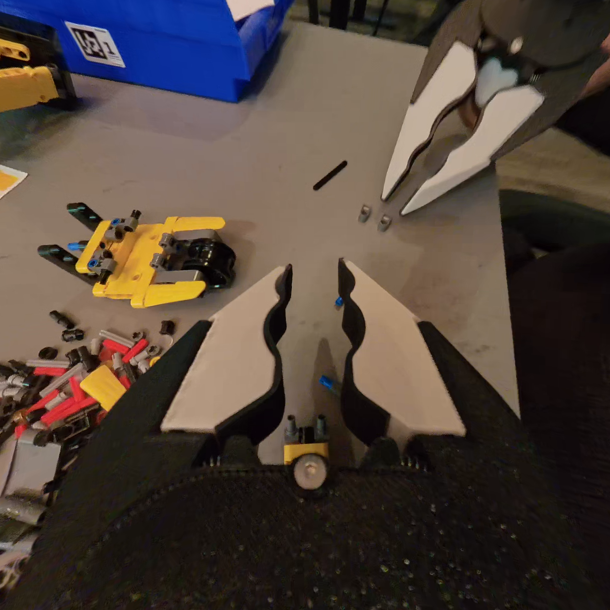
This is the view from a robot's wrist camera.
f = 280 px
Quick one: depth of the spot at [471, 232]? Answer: approx. 9.0 in
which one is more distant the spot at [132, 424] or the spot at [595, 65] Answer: the spot at [595, 65]
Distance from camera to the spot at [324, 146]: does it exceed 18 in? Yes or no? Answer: no
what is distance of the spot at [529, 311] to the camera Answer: approx. 8.1 in
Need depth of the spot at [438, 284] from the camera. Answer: approx. 8.1 in
